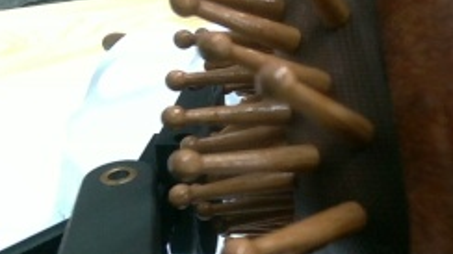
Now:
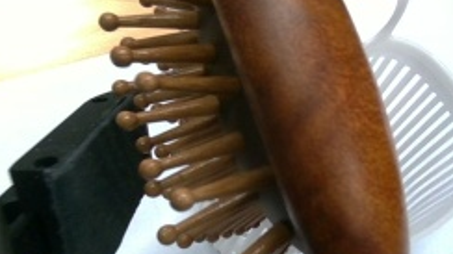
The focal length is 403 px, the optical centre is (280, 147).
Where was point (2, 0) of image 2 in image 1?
out of view
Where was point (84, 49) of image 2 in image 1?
out of view
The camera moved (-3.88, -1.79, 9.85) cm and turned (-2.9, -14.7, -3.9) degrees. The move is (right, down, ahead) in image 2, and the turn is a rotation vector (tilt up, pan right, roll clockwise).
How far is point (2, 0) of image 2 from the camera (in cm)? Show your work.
Same point in image 1: out of view, so can't triangulate
Depth ~ 28.6 cm
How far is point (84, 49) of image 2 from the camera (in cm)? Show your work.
Same point in image 1: out of view, so can't triangulate
Depth ~ 28.5 cm
